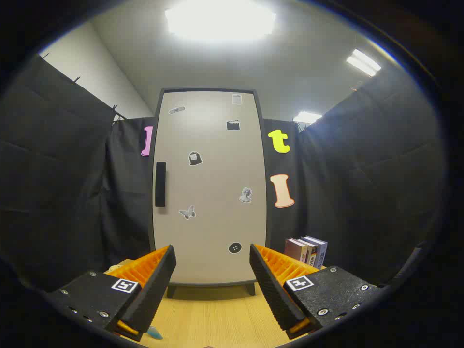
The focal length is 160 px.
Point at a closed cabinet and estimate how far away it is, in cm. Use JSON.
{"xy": [210, 185], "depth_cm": 44.3}
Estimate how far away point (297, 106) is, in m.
2.38
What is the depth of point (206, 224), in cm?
42.5
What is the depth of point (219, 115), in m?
0.48
